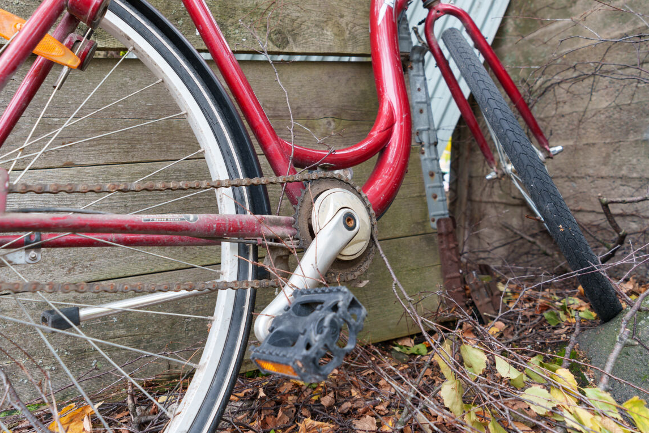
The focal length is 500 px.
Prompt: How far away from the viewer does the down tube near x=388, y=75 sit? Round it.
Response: 84 cm

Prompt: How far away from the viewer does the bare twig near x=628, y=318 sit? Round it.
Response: 66 cm

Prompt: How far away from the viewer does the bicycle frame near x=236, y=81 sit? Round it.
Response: 71 cm

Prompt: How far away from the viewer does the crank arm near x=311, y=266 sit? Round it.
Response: 62 cm

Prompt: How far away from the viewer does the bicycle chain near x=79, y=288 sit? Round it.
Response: 55 cm

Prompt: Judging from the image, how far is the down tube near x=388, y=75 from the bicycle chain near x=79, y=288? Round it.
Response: 59 cm

